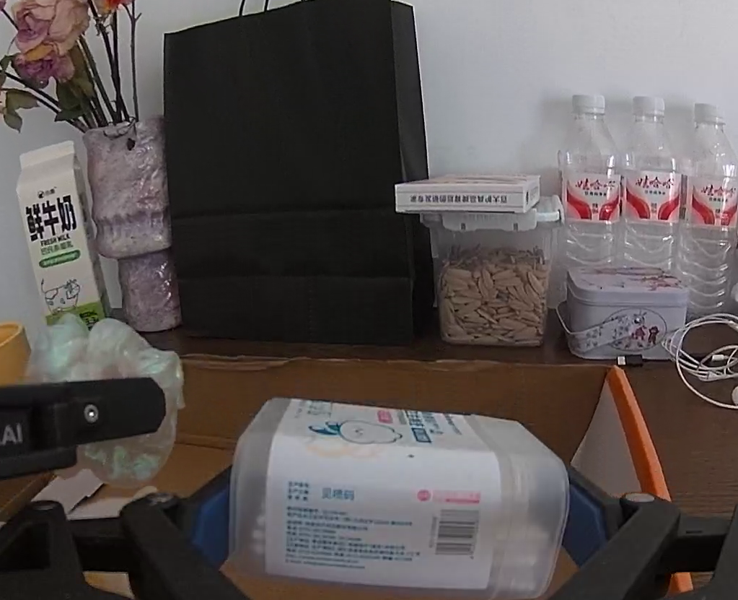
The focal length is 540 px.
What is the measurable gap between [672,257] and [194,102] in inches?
19.69

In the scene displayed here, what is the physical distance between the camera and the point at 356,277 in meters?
0.494

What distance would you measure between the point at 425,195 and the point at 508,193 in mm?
61

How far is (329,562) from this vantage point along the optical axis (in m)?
0.097

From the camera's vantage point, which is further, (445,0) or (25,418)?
(445,0)

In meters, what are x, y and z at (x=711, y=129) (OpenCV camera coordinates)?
(0.333, -0.176, 0.433)

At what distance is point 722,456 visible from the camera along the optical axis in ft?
0.911

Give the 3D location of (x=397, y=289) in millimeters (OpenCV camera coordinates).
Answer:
(26, -9, 484)

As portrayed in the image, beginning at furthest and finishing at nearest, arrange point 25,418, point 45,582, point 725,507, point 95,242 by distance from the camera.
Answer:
1. point 95,242
2. point 725,507
3. point 25,418
4. point 45,582

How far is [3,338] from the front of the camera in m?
0.422

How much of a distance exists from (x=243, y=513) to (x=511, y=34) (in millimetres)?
534

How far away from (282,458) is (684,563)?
0.262 ft

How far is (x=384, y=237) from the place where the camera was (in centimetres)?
47.5

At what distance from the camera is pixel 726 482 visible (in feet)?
0.834

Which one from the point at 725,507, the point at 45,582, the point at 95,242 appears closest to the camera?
the point at 45,582

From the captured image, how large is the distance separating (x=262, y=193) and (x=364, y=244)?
0.112 meters

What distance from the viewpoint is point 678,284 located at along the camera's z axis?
0.413 m

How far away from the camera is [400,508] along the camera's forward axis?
0.099 m

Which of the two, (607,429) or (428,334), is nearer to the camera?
(607,429)

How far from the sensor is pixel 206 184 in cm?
51.8

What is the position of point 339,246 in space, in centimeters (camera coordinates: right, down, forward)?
(-2.7, -4.9, 49.1)

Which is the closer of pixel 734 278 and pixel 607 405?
pixel 607 405

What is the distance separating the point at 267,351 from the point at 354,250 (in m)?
0.132
